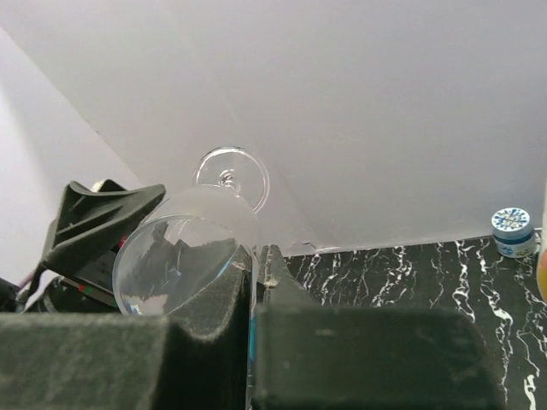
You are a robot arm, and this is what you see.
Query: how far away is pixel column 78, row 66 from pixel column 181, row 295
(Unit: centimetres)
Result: 85.8 cm.
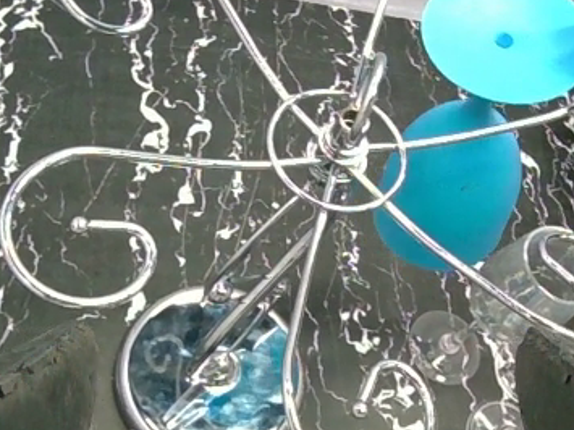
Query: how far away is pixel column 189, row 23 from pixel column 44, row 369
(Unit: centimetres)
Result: 62.8 cm.
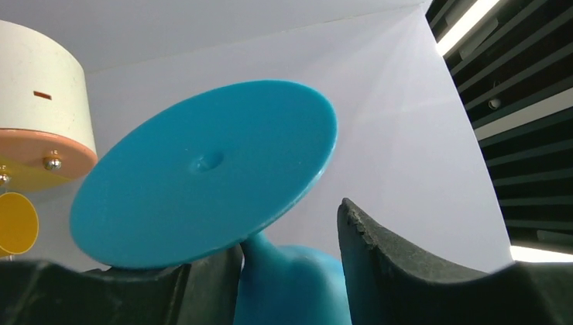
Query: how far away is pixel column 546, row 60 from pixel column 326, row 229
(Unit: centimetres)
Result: 189.4 cm.
